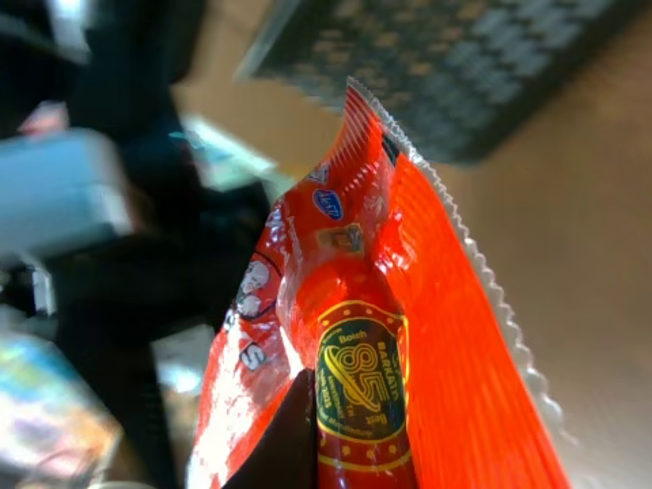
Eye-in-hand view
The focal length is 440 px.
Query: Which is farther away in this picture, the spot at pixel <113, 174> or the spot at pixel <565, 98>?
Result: The spot at pixel <565, 98>
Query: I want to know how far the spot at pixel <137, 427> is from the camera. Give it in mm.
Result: 146 mm
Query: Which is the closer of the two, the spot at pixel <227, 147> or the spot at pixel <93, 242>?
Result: The spot at pixel <93, 242>
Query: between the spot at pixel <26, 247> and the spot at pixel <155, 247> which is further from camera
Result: The spot at pixel <155, 247>
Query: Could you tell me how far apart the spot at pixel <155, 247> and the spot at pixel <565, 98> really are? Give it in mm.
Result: 445 mm
